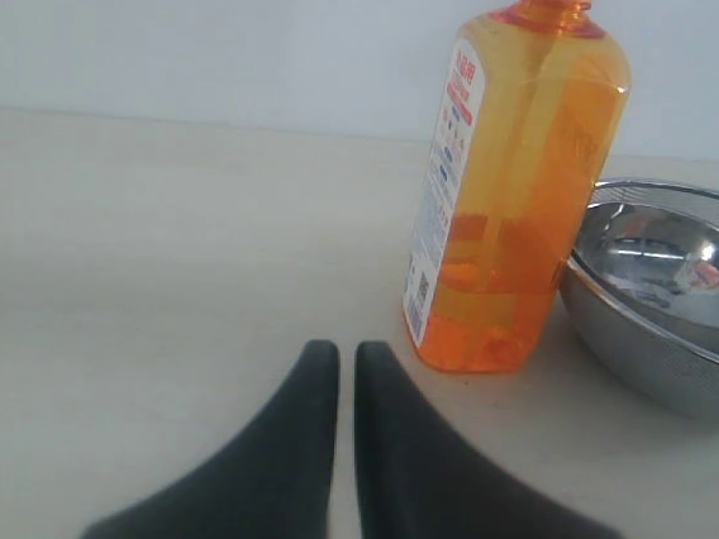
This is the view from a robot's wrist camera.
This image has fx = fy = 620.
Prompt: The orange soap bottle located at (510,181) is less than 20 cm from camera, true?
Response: Nope

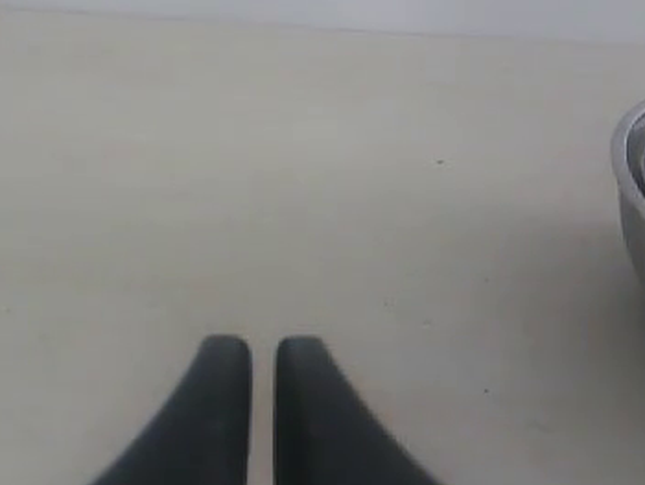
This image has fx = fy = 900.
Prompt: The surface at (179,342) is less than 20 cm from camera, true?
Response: Nope

